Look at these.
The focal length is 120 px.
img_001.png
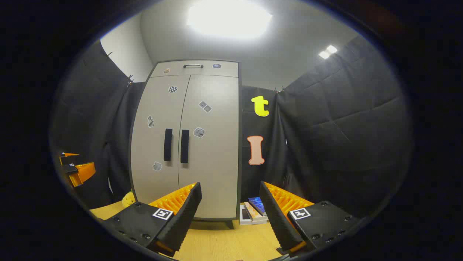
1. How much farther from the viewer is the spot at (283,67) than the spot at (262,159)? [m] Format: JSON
{"result_m": 0.531}
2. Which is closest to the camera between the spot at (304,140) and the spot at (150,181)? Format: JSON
{"result": "spot at (150,181)"}
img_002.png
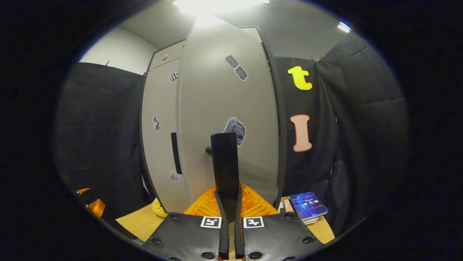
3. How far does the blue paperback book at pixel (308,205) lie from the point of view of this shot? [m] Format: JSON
{"result_m": 0.191}
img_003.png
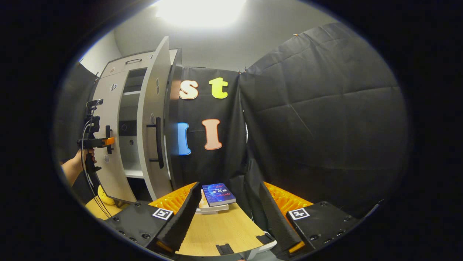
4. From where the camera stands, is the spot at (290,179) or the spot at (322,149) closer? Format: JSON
{"result": "spot at (322,149)"}
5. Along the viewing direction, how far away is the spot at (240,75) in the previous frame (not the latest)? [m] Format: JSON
{"result_m": 0.152}
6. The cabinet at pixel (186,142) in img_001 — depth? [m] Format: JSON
{"result_m": 0.433}
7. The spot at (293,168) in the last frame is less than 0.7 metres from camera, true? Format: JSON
{"result": true}
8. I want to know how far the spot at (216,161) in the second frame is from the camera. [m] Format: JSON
{"result_m": 0.111}
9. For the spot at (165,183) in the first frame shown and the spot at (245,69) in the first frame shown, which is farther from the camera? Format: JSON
{"result": "spot at (245,69) in the first frame shown"}
